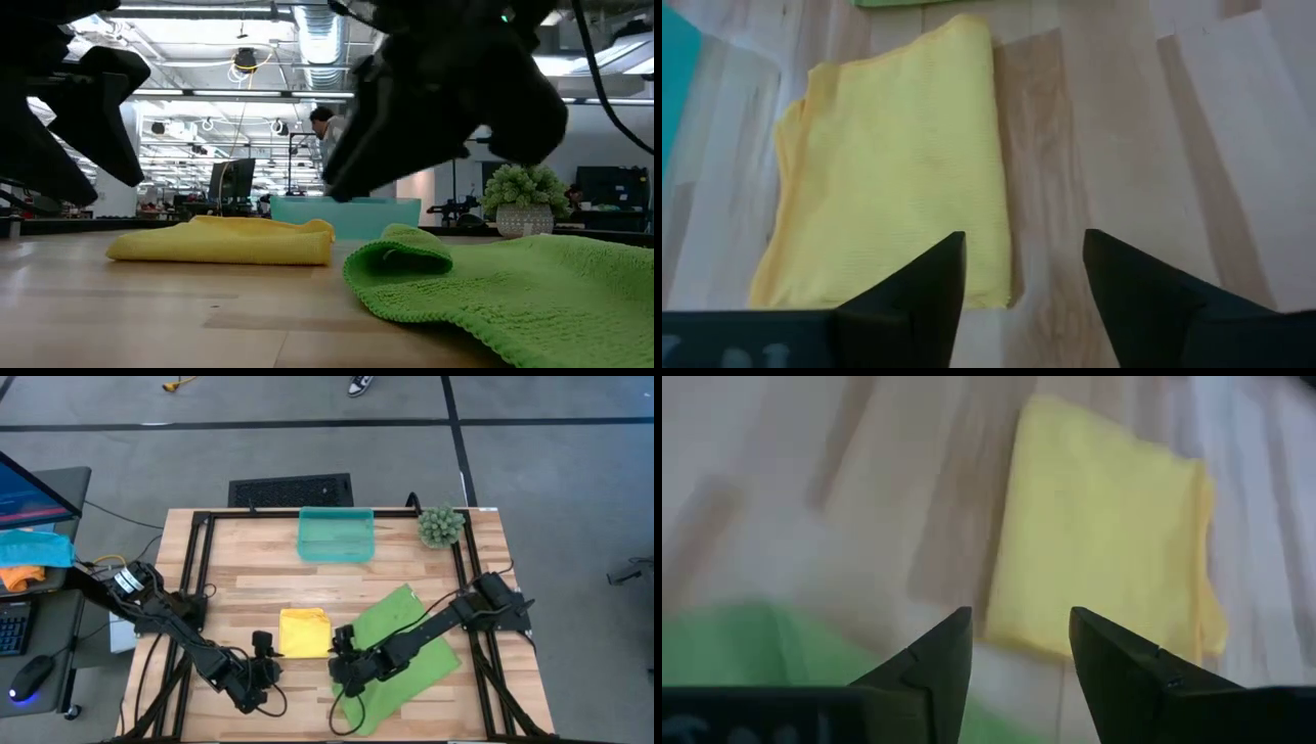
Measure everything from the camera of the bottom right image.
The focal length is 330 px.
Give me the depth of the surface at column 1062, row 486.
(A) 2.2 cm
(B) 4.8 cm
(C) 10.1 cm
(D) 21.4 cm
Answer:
D
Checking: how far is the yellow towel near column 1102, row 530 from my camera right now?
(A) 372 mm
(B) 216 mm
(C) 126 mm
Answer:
B
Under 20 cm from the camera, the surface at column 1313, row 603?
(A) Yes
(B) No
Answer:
B
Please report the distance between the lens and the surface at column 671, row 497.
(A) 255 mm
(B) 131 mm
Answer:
B
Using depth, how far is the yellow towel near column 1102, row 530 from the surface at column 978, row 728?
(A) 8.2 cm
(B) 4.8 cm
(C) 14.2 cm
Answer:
C
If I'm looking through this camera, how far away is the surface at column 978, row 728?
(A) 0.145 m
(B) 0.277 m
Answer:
A
